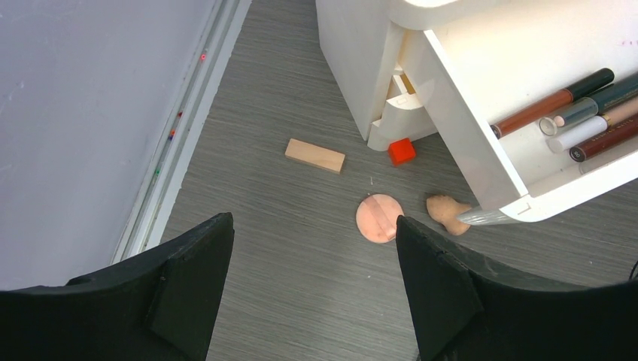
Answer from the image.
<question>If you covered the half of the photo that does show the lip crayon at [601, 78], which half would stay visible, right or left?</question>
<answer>left</answer>
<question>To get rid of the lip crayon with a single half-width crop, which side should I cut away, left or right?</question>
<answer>right</answer>
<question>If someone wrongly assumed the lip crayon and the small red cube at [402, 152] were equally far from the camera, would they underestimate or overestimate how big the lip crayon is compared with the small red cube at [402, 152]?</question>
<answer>overestimate</answer>
